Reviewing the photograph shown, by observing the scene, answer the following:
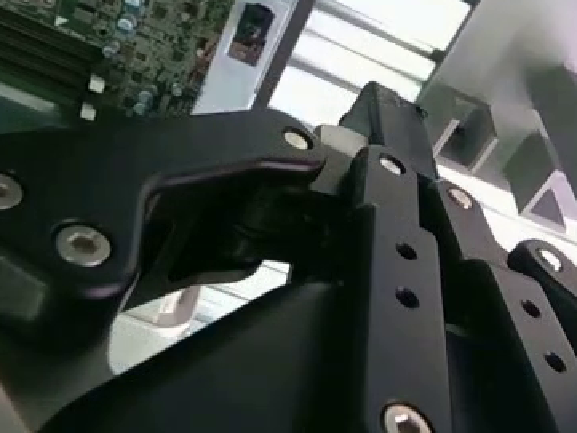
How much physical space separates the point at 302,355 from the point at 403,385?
14 millimetres

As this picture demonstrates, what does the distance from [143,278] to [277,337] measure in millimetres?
29

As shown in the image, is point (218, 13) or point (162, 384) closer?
point (162, 384)

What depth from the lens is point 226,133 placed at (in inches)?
4.24

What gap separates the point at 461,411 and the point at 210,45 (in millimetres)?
303

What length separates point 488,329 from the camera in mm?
93

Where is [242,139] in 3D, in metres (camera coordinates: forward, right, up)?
(0.108, -0.008, 0.013)

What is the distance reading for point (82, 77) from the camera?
37.5 centimetres

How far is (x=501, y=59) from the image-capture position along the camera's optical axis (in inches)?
13.90

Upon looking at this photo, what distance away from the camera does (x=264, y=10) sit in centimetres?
18.5

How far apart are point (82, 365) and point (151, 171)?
0.091 ft

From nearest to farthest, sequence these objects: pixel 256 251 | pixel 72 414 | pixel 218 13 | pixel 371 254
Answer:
pixel 72 414, pixel 371 254, pixel 256 251, pixel 218 13

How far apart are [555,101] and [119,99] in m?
0.256

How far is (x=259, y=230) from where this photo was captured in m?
0.112

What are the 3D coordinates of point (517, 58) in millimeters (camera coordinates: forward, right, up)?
(351, 132, 91)

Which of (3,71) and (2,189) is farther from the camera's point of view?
(3,71)

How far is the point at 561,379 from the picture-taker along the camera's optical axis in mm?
81

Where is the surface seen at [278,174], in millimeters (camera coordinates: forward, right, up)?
(108, -1, 7)

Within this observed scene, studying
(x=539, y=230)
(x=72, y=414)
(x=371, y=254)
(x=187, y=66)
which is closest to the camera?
(x=72, y=414)

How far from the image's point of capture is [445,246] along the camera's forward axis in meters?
0.113

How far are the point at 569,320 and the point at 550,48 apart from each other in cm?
28.1

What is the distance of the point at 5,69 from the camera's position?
1.237 feet
